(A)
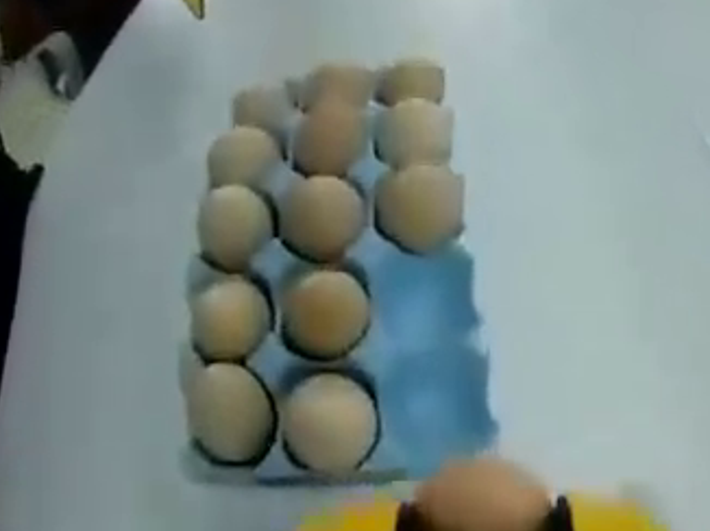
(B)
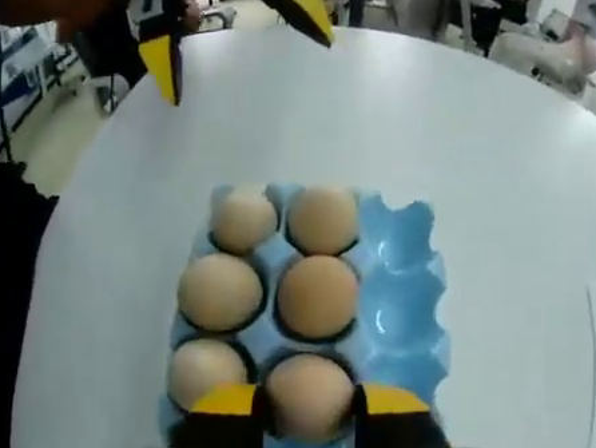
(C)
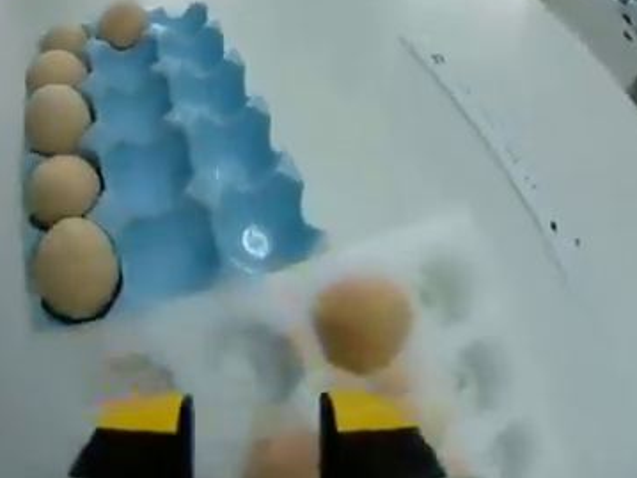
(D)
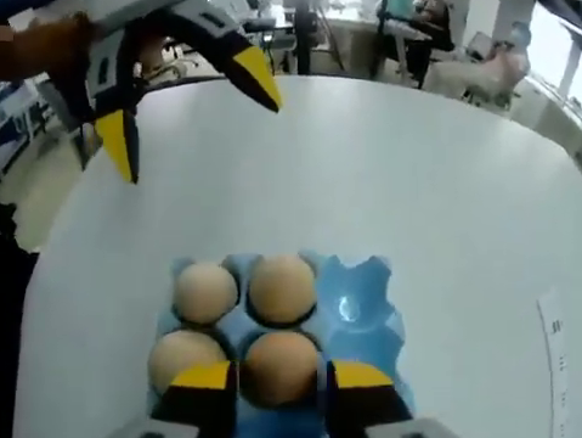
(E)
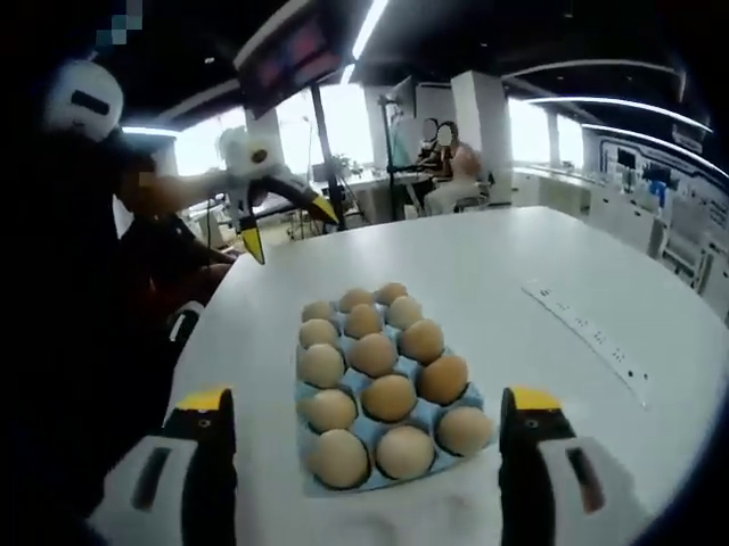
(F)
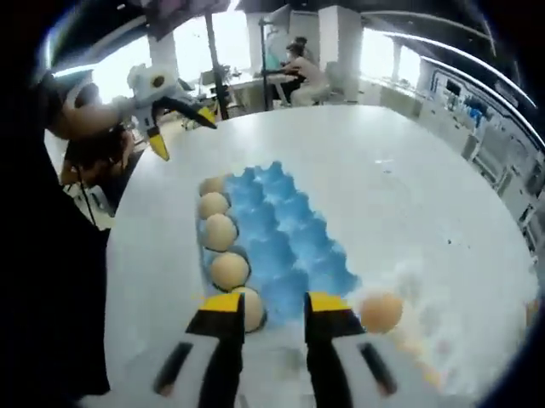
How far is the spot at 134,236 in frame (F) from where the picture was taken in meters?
Its depth is about 0.238 meters.
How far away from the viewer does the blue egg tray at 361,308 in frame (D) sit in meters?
I'd estimate 0.150 meters.
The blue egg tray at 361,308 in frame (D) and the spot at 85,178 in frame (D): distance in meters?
Roughly 0.370 meters.
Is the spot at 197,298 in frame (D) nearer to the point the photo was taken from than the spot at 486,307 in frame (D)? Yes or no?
Yes
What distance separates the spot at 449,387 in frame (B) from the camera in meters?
It's 0.133 meters away.
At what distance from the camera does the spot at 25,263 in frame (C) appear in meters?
That's 0.157 meters.
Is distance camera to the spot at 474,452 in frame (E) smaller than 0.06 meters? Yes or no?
No
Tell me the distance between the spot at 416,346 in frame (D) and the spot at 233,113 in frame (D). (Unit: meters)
Straight line: 0.351 meters.
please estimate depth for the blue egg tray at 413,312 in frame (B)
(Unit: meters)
Somewhere near 0.138 meters.
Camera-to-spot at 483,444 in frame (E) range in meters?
It's 0.123 meters away.
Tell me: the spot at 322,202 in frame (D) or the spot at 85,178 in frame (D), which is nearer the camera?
It's the spot at 322,202 in frame (D).
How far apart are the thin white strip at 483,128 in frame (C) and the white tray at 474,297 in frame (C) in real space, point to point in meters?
Around 0.181 meters.
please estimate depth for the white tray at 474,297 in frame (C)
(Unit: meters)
That's 0.189 meters.
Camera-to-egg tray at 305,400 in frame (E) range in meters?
Its depth is about 0.178 meters.
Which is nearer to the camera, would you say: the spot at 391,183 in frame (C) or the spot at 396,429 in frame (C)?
It looks like the spot at 396,429 in frame (C) is nearer.
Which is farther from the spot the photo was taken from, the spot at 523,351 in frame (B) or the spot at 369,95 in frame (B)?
The spot at 369,95 in frame (B) is the farther one.
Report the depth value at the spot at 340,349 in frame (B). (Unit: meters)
0.117 meters or so.
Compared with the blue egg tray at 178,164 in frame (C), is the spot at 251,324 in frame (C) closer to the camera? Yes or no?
Yes
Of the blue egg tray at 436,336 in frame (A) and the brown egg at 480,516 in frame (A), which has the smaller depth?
Should be the brown egg.
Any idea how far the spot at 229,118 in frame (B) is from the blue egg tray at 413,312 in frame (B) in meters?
My estimate is 0.241 meters.
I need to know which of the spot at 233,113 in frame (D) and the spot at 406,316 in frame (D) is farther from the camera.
The spot at 233,113 in frame (D) is farther.
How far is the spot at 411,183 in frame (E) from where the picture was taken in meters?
It's about 1.986 meters away.
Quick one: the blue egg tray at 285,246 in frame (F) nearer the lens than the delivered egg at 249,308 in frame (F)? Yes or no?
No
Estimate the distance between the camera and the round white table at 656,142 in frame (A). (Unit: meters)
Looks like 0.260 meters.
